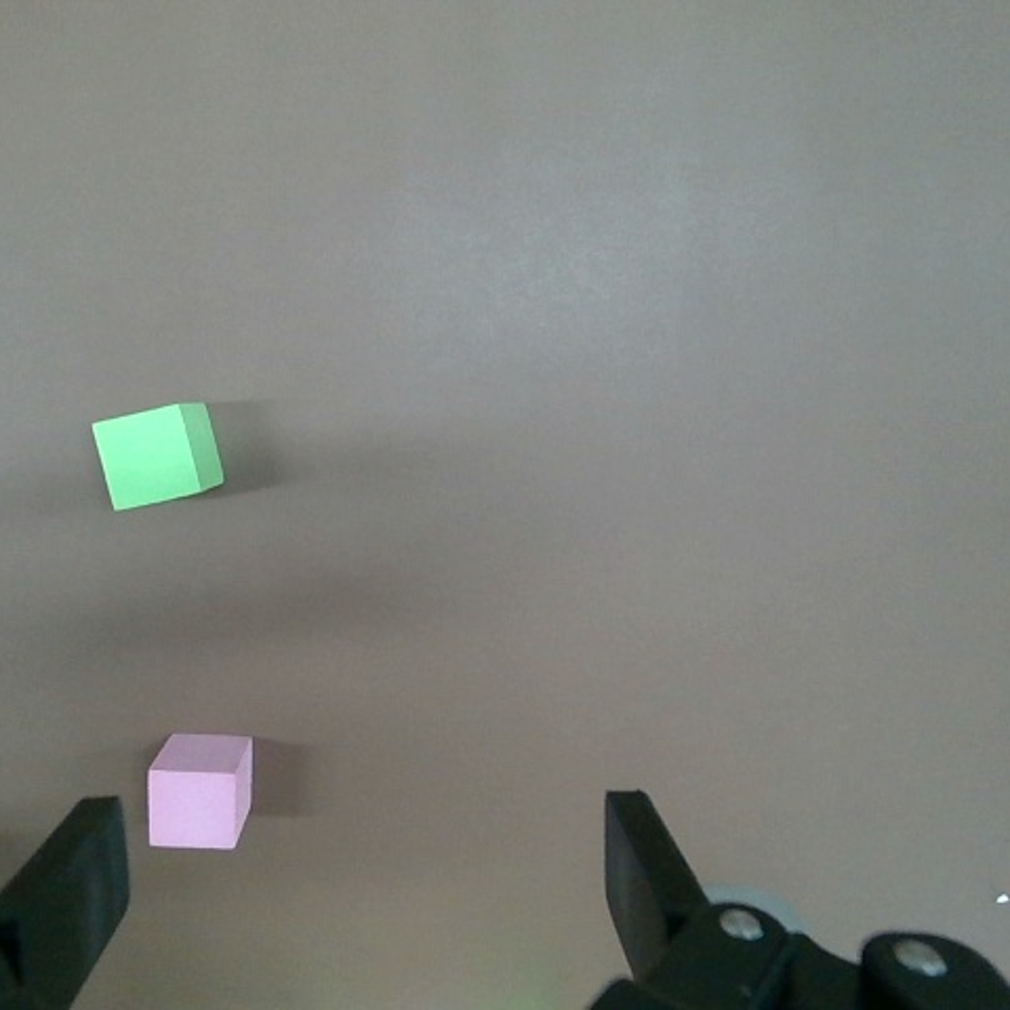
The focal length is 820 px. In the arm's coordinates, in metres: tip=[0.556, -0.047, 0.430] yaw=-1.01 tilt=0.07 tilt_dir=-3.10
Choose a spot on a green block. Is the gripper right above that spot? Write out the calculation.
Green block: at (156, 453)
Going straight down, the gripper lands at: (421, 484)
Gap right in the image ~ -0.169 m
Gap up in the image ~ 0.032 m
Image right, in the arm's axes = (cos(yaw), sin(yaw)) = (cos(-1.01), sin(-1.01)) = (0.532, -0.847)
Image up, in the arm's axes = (-sin(yaw), cos(yaw)) = (0.847, 0.532)
Move = gap right * image right + gap up * image up = -0.169 * (0.532, -0.847) + 0.032 * (0.847, 0.532) = (-0.063, 0.160) m
New position = tip + move = (0.556, -0.047) + (-0.063, 0.160) = (0.493, 0.113) m
Length of the move = sqrt((-0.063)**2 + 0.160**2) = 0.172 m
Lined up (within 0.02 m)? 0.172 >= 0.02, so no
